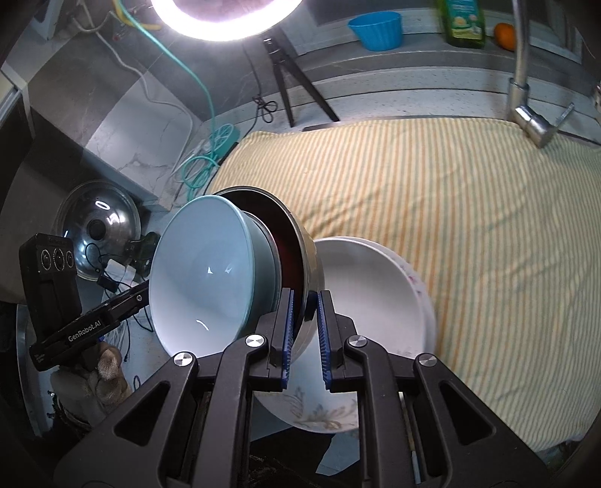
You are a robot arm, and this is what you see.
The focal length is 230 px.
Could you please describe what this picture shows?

A black two-jawed gripper is holding the rim of some nested bowls above white dishes, next to a striped cloth on a counter with a faucet and a ring light behind it.

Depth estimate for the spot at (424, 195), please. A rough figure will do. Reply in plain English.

Estimated at 0.24 m.

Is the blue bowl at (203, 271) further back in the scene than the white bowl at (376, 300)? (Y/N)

N

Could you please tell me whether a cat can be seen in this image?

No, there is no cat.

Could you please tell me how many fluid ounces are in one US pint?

There are 16 US fluid ounces in one US pint.

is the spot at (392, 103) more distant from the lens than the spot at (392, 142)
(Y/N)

Y

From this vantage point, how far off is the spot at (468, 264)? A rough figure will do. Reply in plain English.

About 0.19 m from the camera.

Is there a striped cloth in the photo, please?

Yes, there is.

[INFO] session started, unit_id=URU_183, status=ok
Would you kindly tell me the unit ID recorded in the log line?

The unit ID in the log line is URU_183.

